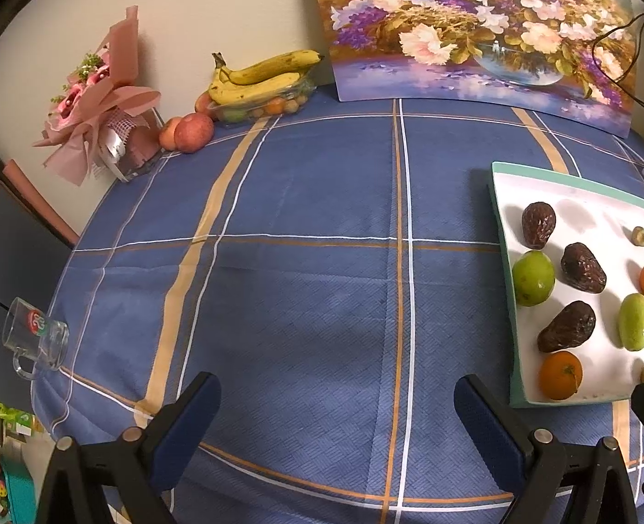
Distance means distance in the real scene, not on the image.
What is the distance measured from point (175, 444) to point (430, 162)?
328mm

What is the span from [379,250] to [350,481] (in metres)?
0.189

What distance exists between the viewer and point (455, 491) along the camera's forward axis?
125 mm

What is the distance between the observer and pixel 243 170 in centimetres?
36.0

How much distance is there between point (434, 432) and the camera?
0.507 feet

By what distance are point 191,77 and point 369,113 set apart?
398 mm

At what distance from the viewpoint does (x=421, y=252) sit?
235 mm

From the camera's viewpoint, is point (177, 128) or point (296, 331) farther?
point (177, 128)

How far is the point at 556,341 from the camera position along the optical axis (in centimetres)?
14.6

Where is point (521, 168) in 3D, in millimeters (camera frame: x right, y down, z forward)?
(205, -104, 228)

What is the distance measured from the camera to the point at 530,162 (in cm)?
25.8

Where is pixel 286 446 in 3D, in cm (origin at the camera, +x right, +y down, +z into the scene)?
(-2.8, 13.3, 17.1)

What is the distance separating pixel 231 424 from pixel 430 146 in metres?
0.358

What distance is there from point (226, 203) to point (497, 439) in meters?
0.346

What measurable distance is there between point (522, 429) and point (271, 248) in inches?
9.94

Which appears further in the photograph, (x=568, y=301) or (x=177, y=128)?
(x=177, y=128)

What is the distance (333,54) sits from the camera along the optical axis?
36.1 cm

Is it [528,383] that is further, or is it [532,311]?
[532,311]

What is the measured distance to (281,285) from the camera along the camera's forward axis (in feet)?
0.818

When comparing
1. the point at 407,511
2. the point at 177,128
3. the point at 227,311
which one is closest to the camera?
the point at 407,511

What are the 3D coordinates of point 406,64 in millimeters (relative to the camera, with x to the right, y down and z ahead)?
(125, -314, 347)

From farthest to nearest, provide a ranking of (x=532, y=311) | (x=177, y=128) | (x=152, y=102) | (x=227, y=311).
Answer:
(x=177, y=128), (x=152, y=102), (x=227, y=311), (x=532, y=311)

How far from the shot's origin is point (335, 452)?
0.531 ft
